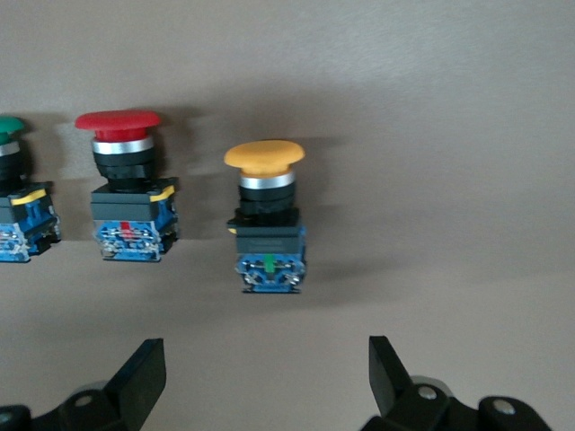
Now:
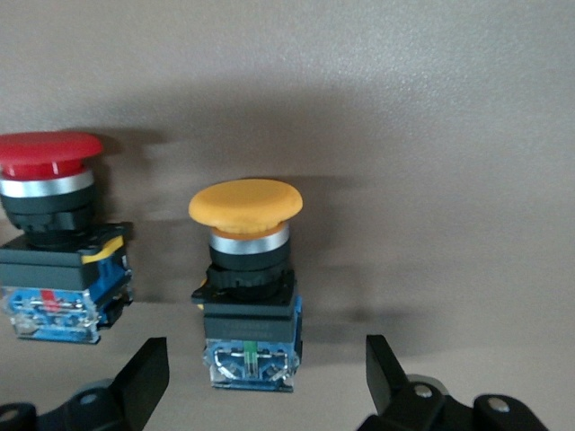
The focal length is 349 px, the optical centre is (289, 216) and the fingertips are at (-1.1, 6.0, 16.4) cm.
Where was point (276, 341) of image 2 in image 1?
[287, 253]
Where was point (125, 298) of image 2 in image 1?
[173, 235]
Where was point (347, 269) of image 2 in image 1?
[337, 208]
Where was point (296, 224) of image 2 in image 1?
[300, 172]
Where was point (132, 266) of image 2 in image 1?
[178, 211]
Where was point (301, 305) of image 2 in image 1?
[305, 232]
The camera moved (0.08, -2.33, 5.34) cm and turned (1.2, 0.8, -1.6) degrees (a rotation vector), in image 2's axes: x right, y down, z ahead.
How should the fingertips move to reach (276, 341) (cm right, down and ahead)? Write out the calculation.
Same point in image 1: (287, 253)
Lens distortion: small
Without the rotation = (287, 253) rotated by (-1.2, -0.8, 1.6) degrees = (281, 260)
Disparity in y = 260 - 341 = -81 px
Pixels from centre = 260 - 216 = 44 px
Depth = (focal length × move down - pixels from centre × move ahead) / disparity = (349 × (-2.33) - 44 × 5.34) / (-81) = (-813.17 - 234.96) / (-81) = -1048.13 / (-81) = 12.9 cm
Right of the camera = (x - centre x) × depth / focal length = (276 - 289) × 12.9 / 349 = -0.5 cm
Down from the camera = (y - centre y) × depth / focal length = (341 - 216) × 12.9 / 349 = 4.6 cm
From the fingertips = (right, down, depth) - fingertips = (-0.5, 4.6, 12.9) - (-1.1, 6.0, 16.4) = (0.6, -1.4, -3.5) cm
Between the fingers? maybe
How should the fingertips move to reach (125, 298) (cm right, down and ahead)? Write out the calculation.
Same point in image 1: (173, 235)
Lens distortion: small
Without the rotation = (173, 235) rotated by (-1.2, -0.8, 1.6) degrees = (167, 239)
Disparity in y = 239 - 298 = -59 px
Pixels from centre = 239 - 216 = 23 px
Depth = (focal length × move down - pixels from centre × move ahead) / disparity = (349 × (-2.33) - 23 × 5.34) / (-59) = (-813.17 - 122.82) / (-59) = -935.99 / (-59) = 15.9 cm
Right of the camera = (x - centre x) × depth / focal length = (125 - 289) × 15.9 / 349 = -7.5 cm
Down from the camera = (y - centre y) × depth / focal length = (298 - 216) × 15.9 / 349 = 3.7 cm
From the fingertips = (right, down, depth) - fingertips = (-7.5, 3.7, 15.9) - (-1.1, 6.0, 16.4) = (-6.4, -2.3, -0.5) cm
Between the fingers? no
